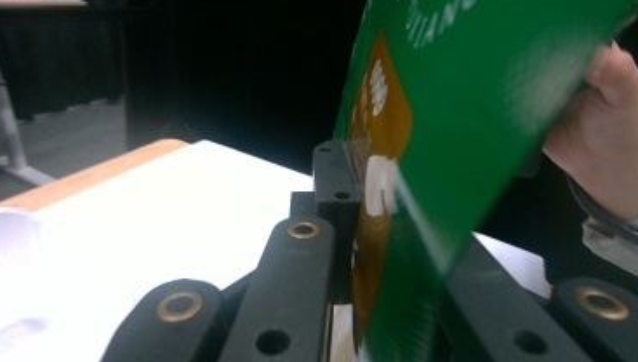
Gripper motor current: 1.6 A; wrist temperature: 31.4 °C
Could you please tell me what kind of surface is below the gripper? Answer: It is a white surface with a wood-coloured edge beside it, like a tabletop.
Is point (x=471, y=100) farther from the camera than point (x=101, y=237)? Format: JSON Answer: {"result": false}
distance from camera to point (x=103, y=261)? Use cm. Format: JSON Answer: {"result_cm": 35.0}
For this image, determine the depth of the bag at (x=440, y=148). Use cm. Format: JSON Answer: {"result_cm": 6.3}
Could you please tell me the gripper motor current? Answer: It is 1.6 A.
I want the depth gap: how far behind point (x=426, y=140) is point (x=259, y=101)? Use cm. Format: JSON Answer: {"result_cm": 129.0}
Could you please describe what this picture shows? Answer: A shiny green printed package with an orange-brown panel is held up against a dark gripper above a white surface, with part of a person's hand at the right.
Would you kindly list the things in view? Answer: There is a green printed package, a dark gripper, part of a person's hand, a white surface with a wood-coloured edge, and a pale translucent object at the left edge.
